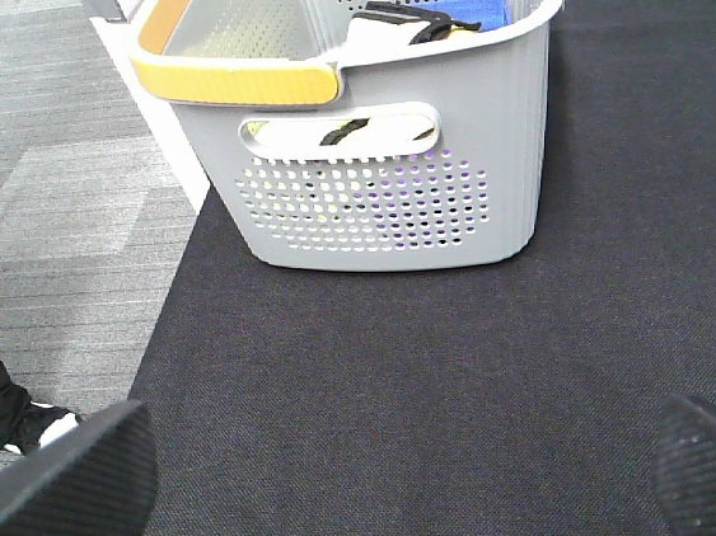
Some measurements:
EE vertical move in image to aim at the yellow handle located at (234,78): Up
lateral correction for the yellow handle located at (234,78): Left
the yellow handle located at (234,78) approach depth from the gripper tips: 258 millimeters
